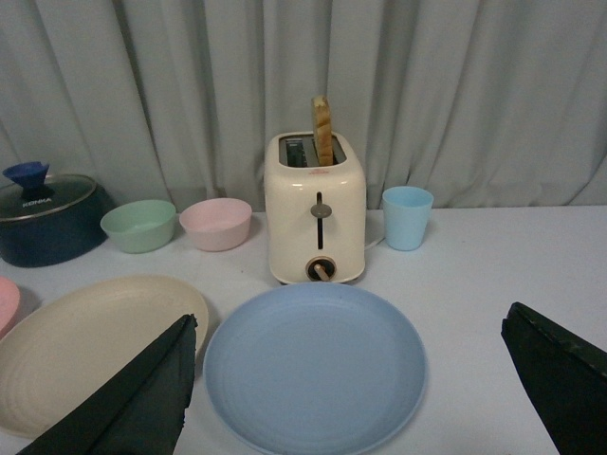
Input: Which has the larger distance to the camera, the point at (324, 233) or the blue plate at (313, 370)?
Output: the point at (324, 233)
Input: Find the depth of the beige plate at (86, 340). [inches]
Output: 17.4 in
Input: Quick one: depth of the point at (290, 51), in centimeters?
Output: 56.0 cm
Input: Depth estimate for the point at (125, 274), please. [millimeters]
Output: 566 mm
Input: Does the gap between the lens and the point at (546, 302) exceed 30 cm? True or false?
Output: true
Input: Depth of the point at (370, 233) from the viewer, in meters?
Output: 0.643 m
